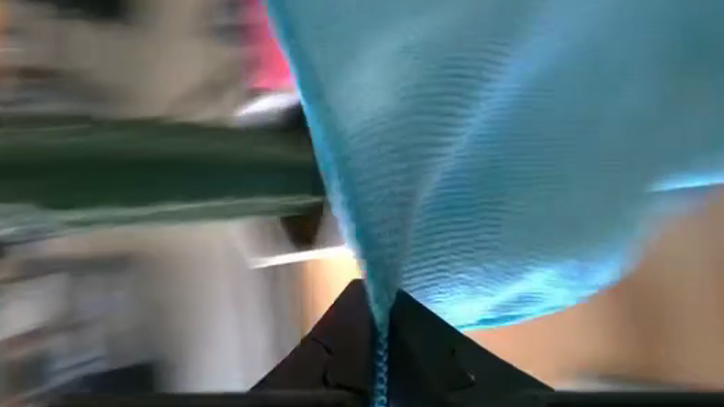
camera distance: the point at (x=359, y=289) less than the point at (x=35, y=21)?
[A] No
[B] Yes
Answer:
[B]
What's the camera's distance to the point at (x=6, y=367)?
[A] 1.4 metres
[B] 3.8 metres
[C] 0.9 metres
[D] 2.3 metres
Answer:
[D]
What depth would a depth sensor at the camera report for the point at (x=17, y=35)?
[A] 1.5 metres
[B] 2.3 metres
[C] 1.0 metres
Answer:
[B]
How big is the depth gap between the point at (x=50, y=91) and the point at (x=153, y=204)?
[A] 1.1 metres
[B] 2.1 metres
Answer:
[B]
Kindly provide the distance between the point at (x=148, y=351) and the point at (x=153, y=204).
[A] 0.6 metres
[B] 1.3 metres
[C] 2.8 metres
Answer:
[C]
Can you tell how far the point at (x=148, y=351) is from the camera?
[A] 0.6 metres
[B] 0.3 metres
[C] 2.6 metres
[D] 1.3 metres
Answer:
[C]
